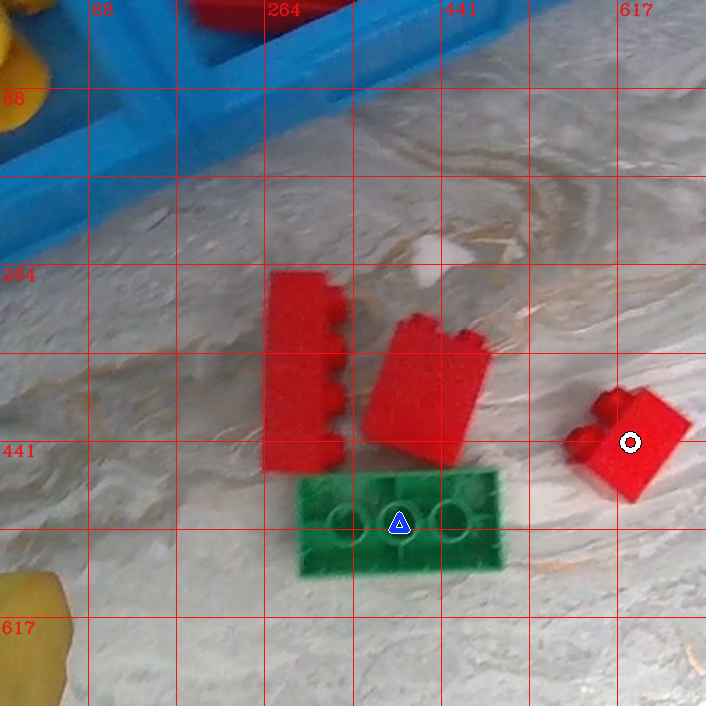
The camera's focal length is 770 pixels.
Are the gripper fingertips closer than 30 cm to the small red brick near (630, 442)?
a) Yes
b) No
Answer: a) Yes
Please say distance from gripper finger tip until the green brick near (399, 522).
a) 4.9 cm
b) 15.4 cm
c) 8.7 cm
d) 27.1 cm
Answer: b) 15.4 cm
